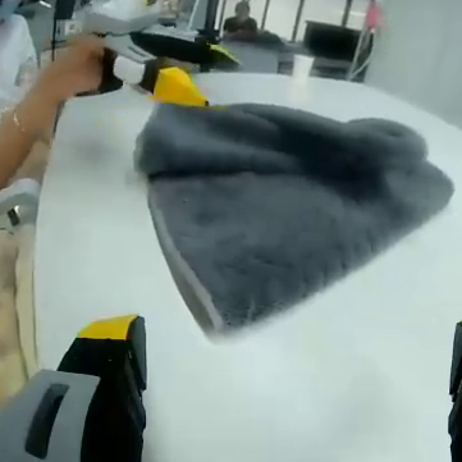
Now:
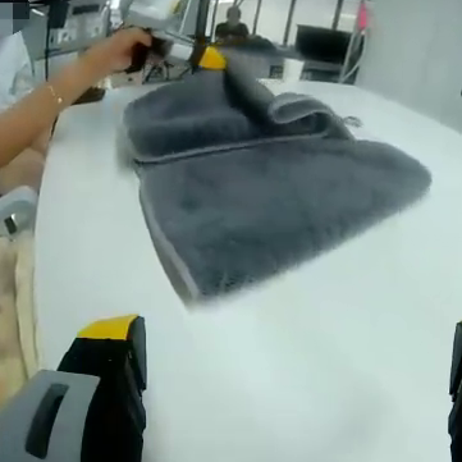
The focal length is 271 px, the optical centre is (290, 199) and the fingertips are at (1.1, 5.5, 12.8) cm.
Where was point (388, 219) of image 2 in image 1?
[414, 232]
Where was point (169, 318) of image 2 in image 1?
[180, 333]
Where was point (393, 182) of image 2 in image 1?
[418, 193]
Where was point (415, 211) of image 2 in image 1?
[438, 223]
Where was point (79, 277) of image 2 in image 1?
[84, 284]
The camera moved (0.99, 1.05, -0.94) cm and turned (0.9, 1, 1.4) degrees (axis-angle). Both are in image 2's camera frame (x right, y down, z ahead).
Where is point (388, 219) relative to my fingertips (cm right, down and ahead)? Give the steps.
Match in image 1: (414, 232)
Lens distortion: too large to triangulate
Depth ≈ 27.4 cm
Right of the camera ≈ 10.4 cm
Down from the camera ≈ 2.1 cm
Offset = (right, down, depth) - fingertips = (10.4, 2.1, 27.4) - (1.1, 5.5, 12.8) = (9.3, -3.4, 14.6) cm
If I closed now, would that point be between the fingertips? no
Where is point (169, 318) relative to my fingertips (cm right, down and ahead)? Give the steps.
Match in image 1: (180, 333)
Lens distortion: too large to triangulate
Depth ≈ 14.2 cm
Right of the camera ≈ -7.3 cm
Down from the camera ≈ 7.2 cm
Offset = (right, down, depth) - fingertips = (-7.3, 7.2, 14.2) - (1.1, 5.5, 12.8) = (-8.4, 1.7, 1.4) cm
If I closed now, would that point be between the fingertips? no
